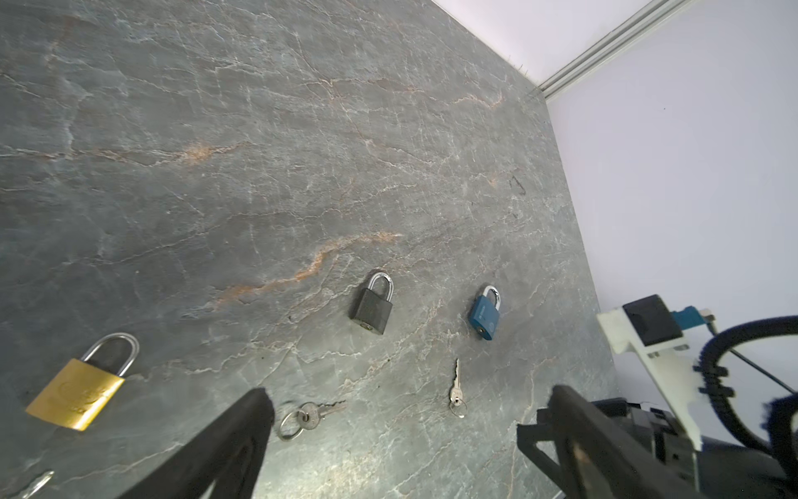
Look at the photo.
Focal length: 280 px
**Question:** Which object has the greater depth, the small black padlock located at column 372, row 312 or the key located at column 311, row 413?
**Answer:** The small black padlock

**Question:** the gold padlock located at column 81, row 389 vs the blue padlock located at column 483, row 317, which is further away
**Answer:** The blue padlock

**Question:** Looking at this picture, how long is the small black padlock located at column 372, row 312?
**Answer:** About 5.6 cm

